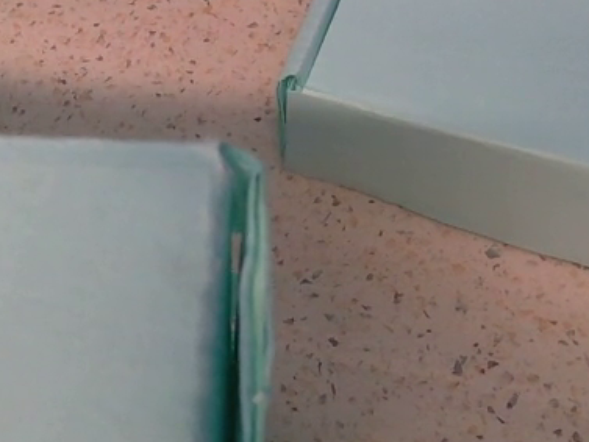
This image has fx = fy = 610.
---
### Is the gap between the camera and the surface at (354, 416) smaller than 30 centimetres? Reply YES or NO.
YES

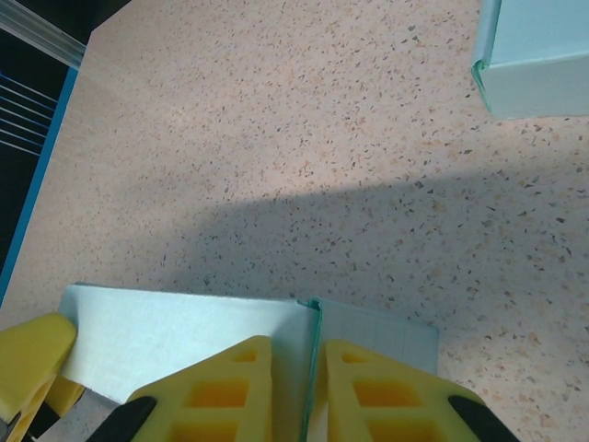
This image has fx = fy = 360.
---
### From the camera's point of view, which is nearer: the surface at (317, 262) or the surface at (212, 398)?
The surface at (212, 398)

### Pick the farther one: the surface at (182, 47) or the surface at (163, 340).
The surface at (182, 47)

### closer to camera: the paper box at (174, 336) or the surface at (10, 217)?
The paper box at (174, 336)

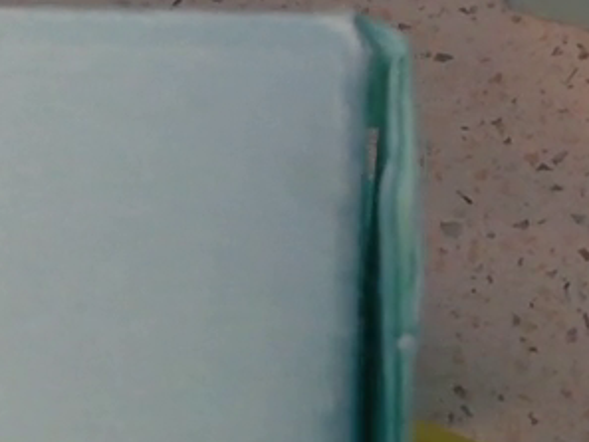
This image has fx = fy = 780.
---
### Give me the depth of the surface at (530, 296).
Approx. 15.5 centimetres

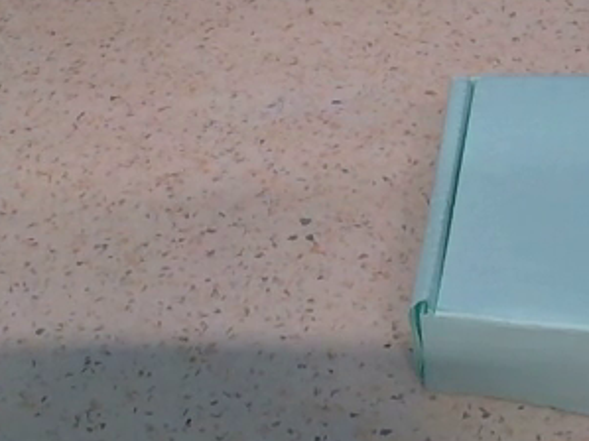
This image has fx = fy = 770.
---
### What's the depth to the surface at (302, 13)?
Approx. 39.8 centimetres

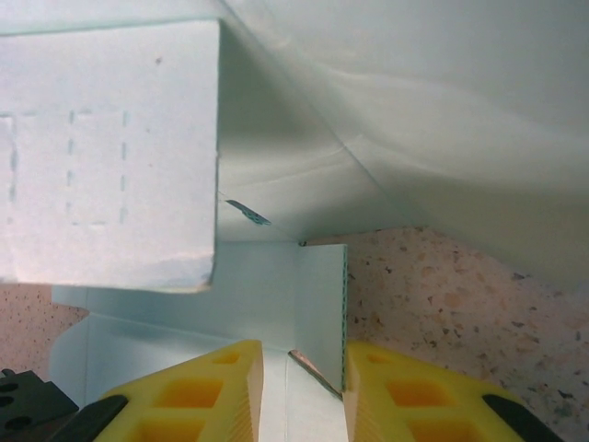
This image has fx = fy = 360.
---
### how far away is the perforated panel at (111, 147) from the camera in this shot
Approx. 5.1 centimetres

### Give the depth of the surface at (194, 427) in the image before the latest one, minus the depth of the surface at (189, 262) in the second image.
-4.3 centimetres

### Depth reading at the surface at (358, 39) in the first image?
Approx. 17.1 centimetres

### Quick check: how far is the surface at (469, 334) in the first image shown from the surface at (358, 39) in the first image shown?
Approx. 8.7 centimetres

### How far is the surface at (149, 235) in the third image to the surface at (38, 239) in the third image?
Approx. 0.9 centimetres

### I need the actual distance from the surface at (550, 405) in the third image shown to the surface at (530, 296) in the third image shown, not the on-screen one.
Approx. 2.1 centimetres

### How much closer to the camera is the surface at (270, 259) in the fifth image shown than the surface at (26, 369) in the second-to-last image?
13.2 centimetres

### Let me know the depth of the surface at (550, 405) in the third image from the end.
Approx. 14.9 centimetres

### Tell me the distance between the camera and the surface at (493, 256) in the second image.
Approx. 16.1 centimetres

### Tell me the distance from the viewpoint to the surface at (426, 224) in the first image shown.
Approx. 19.3 centimetres

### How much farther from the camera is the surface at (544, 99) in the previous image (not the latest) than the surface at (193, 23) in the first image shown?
3.6 centimetres

